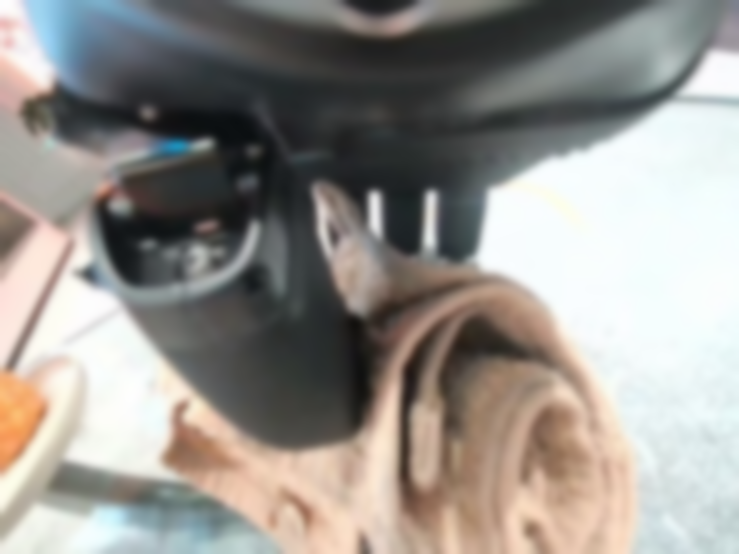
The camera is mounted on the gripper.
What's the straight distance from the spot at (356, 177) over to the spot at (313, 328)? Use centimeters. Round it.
3 centimetres
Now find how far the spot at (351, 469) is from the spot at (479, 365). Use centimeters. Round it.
3 centimetres
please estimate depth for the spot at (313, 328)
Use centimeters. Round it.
6 centimetres
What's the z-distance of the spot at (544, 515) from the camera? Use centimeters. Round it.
7 centimetres
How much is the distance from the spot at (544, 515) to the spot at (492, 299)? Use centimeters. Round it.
4 centimetres
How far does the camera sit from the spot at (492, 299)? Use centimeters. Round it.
7 centimetres
